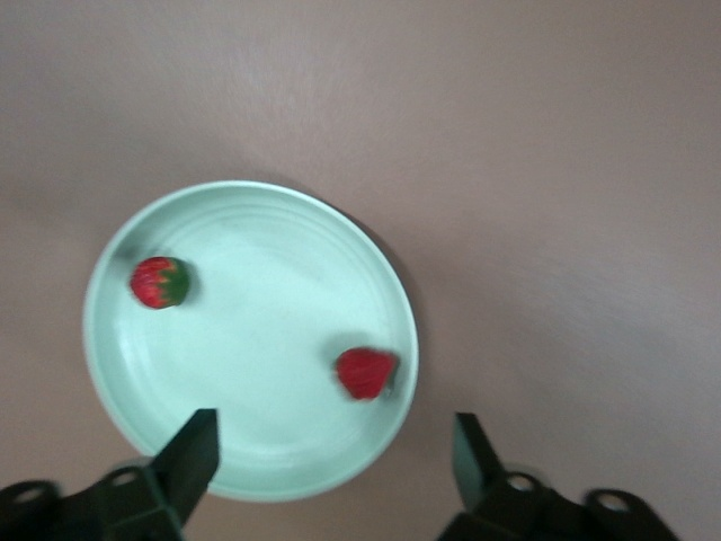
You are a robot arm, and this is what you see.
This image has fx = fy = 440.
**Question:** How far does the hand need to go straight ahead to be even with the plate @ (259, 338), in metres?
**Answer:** 0.11

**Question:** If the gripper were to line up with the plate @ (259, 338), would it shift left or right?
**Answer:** left

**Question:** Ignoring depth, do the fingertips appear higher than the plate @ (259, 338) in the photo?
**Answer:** no

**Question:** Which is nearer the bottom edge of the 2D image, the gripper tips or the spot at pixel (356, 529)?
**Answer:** the spot at pixel (356, 529)

